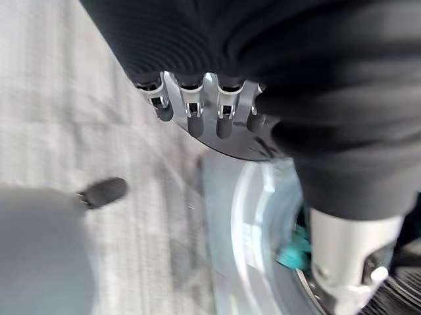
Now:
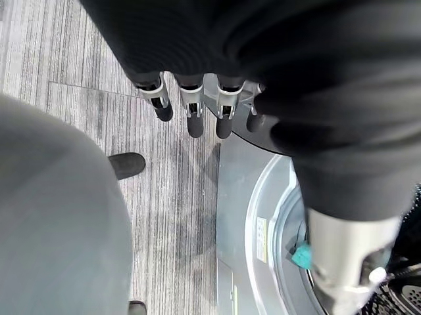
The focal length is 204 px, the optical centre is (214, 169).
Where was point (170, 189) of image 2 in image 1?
[157, 208]
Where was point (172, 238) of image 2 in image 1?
[165, 257]
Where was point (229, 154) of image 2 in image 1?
[210, 166]
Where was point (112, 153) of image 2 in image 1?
[94, 181]
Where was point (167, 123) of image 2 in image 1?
[148, 143]
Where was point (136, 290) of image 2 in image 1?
out of view
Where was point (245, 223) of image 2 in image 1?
[233, 231]
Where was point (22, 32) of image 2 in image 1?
out of view
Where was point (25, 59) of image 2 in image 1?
out of view
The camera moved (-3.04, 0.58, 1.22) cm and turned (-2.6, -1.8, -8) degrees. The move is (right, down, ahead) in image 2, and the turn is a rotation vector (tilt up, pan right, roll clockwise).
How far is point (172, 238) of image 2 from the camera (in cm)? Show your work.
Match in image 1: (165, 257)
Lens distortion: small
Corrected for the turn = (165, 257) rotated by (2.6, 1.8, 8) degrees = (162, 239)
Disparity in x = 162 - 172 = -10 px
Pixels from centre = 162 - 214 = -52 px
Depth = (focal length * move right - pixels from centre * move ahead) / disparity = (204 * (-3.04) - (-52) * 1.22) / (-10) = (-620.16 - (-63.44)) / (-10) = -556.72 / (-10) = 55.7 cm
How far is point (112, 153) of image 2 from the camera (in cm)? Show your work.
Match in image 1: (94, 181)
Lens distortion: small
Corrected for the turn = (94, 181) rotated by (2.6, 1.8, 8) degrees = (103, 156)
Disparity in x = 103 - 112 = -9 px, too small to triangulate
Depth: about 51.5 cm
